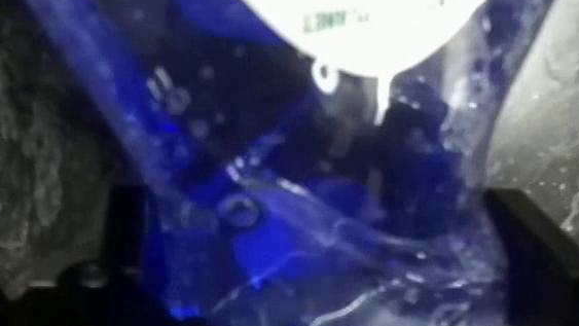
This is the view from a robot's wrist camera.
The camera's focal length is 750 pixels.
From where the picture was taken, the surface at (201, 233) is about 15.2 centimeters away.
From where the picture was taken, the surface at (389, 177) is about 15.6 centimeters away.
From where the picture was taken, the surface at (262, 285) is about 15.4 centimeters away.
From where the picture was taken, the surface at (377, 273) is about 15.7 centimeters away.
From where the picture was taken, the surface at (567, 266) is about 14.1 centimeters away.
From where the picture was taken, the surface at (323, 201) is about 15.4 centimeters away.
